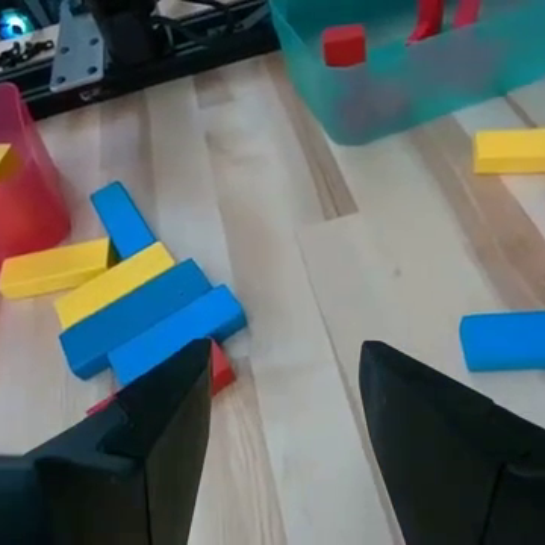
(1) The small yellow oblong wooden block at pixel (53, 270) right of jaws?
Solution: no
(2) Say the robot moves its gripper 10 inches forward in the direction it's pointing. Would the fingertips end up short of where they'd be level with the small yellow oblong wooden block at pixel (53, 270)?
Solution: no
